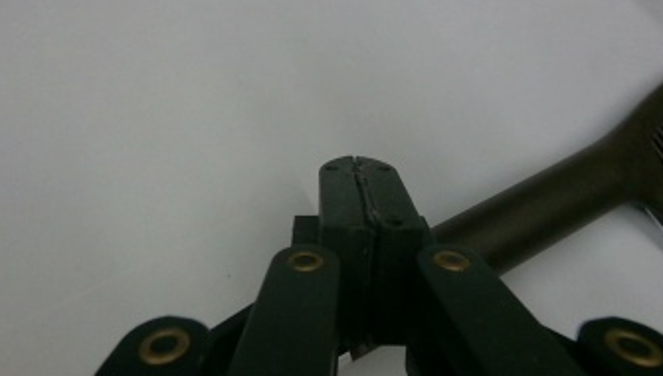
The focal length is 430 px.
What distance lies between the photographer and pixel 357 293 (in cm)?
7.9

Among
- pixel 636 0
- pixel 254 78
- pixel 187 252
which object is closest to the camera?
pixel 187 252

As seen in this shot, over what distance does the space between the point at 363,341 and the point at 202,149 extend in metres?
0.08

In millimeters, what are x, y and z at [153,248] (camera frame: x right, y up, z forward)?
(-50, -17, 120)

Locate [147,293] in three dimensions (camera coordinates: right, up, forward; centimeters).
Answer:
(-5.0, -2.8, 11.5)

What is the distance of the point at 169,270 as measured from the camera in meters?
0.12

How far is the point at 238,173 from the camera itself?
0.13 meters

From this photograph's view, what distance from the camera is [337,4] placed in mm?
153

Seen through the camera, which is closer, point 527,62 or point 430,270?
point 430,270

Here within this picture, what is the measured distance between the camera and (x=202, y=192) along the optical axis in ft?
0.41

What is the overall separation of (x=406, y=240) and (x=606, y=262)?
0.279 ft

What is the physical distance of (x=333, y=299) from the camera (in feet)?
0.20

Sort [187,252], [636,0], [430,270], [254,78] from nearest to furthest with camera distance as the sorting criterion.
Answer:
1. [430,270]
2. [187,252]
3. [254,78]
4. [636,0]

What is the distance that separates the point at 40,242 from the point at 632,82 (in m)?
0.20

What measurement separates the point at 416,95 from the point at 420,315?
8.8cm

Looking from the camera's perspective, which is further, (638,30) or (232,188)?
(638,30)

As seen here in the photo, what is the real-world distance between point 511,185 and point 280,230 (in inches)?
2.83

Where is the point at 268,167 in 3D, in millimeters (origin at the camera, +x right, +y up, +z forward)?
(-19, 6, 130)

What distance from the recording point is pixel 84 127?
130mm

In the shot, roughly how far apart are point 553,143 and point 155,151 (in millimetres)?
125

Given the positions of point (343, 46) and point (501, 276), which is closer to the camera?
point (501, 276)

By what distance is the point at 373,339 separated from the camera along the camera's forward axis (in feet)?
0.27

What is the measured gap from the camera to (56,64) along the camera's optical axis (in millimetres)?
137
